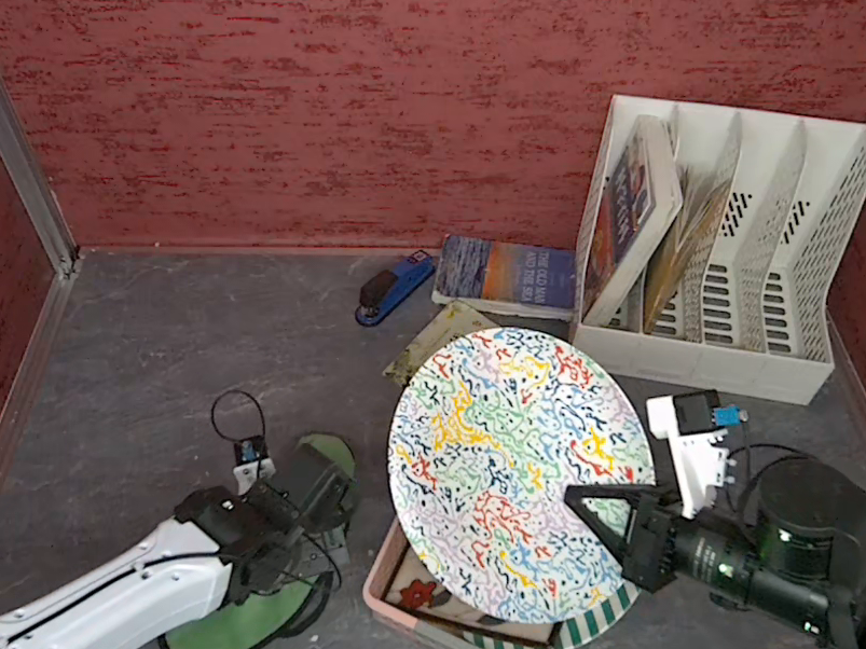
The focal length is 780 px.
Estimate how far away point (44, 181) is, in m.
1.15
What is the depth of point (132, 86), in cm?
104.0
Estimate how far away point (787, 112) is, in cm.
104.4
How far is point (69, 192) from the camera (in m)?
1.18
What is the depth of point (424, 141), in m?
1.11
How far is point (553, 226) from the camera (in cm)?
123.3
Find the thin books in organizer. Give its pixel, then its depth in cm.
(644, 190), 97.6 cm
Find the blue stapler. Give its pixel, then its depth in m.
(390, 289), 1.136 m
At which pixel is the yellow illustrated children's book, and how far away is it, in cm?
(698, 218), 96.3 cm
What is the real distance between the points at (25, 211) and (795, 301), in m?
1.15
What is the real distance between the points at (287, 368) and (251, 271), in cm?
20.5
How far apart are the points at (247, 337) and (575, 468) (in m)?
0.60
